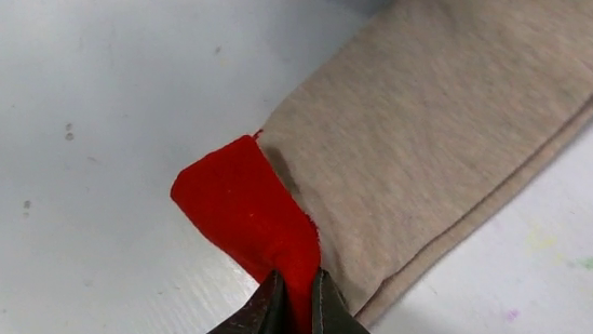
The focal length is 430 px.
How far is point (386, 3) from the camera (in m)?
0.17
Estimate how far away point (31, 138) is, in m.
0.21
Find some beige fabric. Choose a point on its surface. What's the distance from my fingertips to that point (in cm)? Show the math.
Where the fingertips would meet: pixel (300, 281), depth ≈ 14.9 cm
Beige fabric: pixel (469, 82), depth ≈ 15.4 cm
Ahead = object depth - fingertip depth = 15.4 - 14.9 = 0.5 cm
Right of the fingertips ≈ 6.1 cm
Down from the fingertips ≈ -7.2 cm
Total distance = √(ahead² + right² + down²) = √(0.5² + 6.1² + (-7.2)²) = 9.4 cm
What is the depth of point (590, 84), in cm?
14.2
